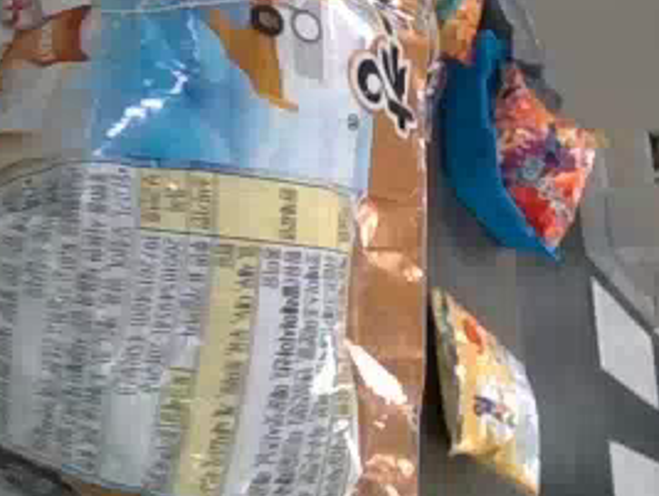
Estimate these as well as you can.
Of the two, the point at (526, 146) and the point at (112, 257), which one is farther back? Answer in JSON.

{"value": "point at (526, 146)"}

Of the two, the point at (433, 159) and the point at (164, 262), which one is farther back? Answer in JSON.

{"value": "point at (433, 159)"}

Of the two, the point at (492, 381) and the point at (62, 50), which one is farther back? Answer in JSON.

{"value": "point at (492, 381)"}

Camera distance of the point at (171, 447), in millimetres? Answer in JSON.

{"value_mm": 146}

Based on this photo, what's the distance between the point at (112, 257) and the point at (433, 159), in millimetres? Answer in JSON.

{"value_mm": 1145}

